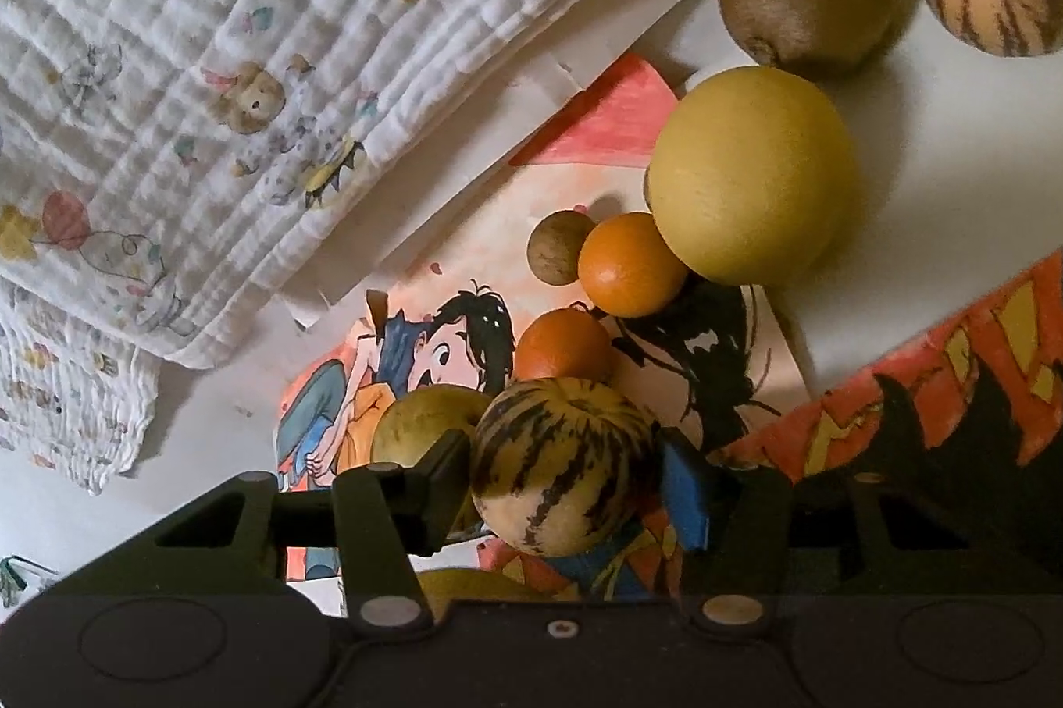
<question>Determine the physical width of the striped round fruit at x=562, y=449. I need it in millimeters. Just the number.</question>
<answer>39</answer>
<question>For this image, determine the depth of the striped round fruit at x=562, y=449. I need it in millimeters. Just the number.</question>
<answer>126</answer>
